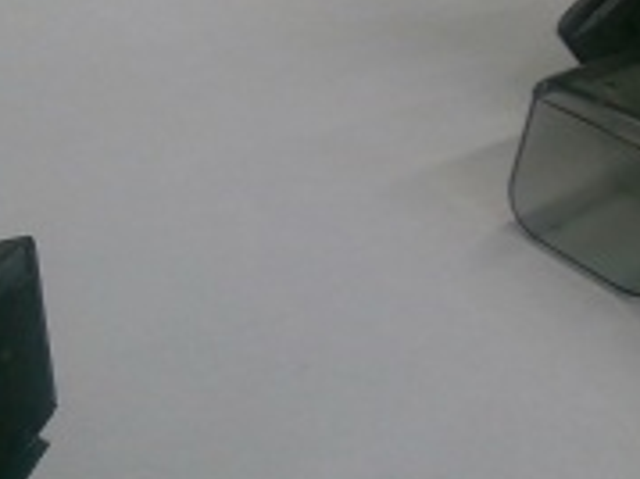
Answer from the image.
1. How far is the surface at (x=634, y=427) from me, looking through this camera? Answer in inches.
7.2 inches
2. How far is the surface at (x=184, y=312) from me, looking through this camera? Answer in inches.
7.8 inches
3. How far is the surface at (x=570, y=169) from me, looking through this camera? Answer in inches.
9.0 inches
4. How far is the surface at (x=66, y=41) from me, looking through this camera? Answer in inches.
13.0 inches
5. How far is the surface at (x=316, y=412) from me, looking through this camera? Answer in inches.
6.9 inches
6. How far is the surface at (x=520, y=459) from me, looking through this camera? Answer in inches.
6.8 inches
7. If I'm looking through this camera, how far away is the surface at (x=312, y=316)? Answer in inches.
8.0 inches
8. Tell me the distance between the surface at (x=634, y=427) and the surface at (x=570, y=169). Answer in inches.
3.1 inches
